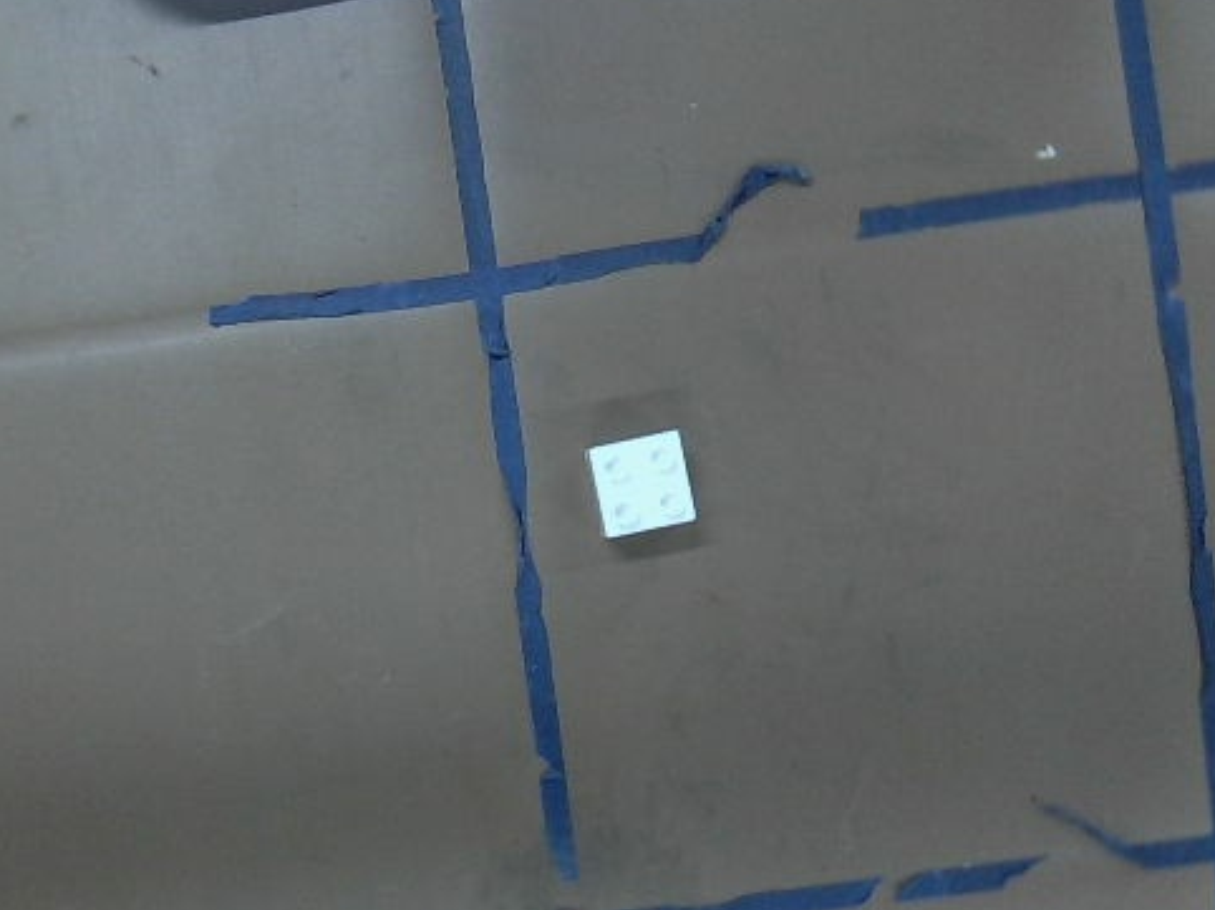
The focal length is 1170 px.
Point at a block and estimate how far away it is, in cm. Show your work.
Pixel: (649, 482)
Opposite edges: (631, 439), (652, 533)
Span in pixels = √((652 - 631)² + (533 - 439)²) = 96 px
True span ≈ 3.4 cm
Distance = focal length × true span / span in pixels = 1170 × 3.4 / 96 = 41.4 cm
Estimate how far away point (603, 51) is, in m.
0.42
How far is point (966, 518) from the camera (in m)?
0.42
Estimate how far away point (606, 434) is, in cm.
42.7
